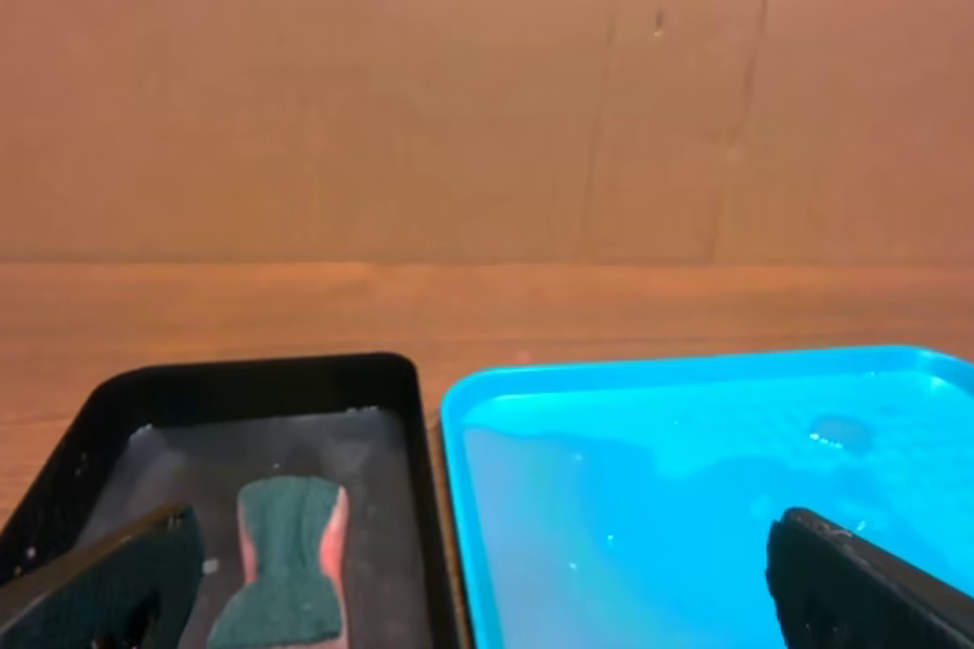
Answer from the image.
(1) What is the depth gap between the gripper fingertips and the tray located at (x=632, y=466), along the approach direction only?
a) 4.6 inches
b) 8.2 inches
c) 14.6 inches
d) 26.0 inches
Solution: b
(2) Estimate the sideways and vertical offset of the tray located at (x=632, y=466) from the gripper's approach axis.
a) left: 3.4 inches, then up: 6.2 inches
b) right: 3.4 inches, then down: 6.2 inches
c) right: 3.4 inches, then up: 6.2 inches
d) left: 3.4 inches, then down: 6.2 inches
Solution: b
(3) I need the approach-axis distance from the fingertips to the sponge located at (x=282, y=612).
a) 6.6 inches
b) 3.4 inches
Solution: b
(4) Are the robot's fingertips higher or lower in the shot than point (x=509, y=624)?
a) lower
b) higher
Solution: b
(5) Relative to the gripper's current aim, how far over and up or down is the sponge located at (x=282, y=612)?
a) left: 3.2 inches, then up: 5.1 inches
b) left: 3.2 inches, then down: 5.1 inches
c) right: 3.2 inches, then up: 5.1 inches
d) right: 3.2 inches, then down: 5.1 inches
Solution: b
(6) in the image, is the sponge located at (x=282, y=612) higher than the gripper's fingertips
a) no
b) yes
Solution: a
